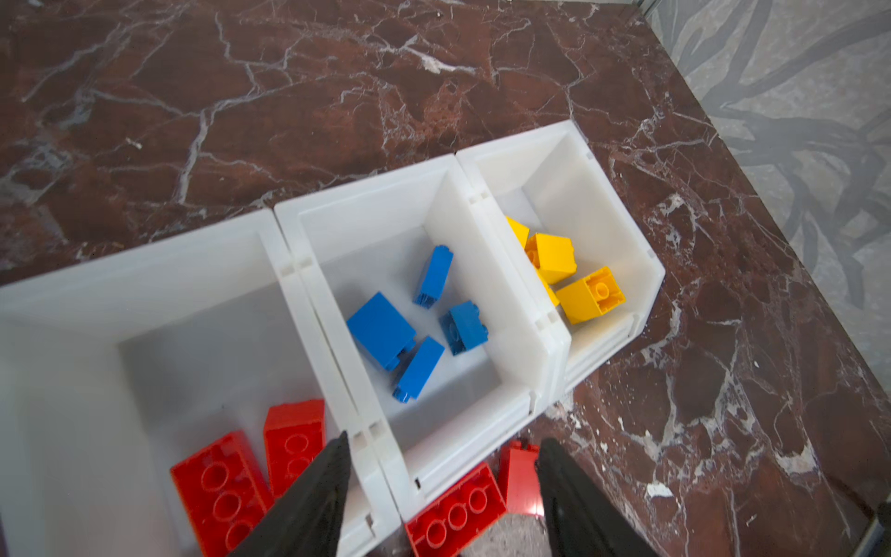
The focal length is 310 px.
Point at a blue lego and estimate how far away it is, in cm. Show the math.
Location: (382, 329)
Edges: (360, 308), (401, 352)
Apparent span = √((401 - 360)² + (352 - 308)²) = 60 px
Real span ≈ 3.9 cm
Distance from the camera = focal length × real span / apparent span = 310 × 3.9 / 60 = 20.1 cm
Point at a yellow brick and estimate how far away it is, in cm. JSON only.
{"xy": [592, 296], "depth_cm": 25.9}
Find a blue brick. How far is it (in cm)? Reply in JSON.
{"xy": [425, 360], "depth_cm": 21.4}
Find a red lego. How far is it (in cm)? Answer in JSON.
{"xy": [218, 478], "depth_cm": 17.4}
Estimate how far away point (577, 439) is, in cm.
26.5
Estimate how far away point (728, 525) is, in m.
0.281
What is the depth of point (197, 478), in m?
0.171
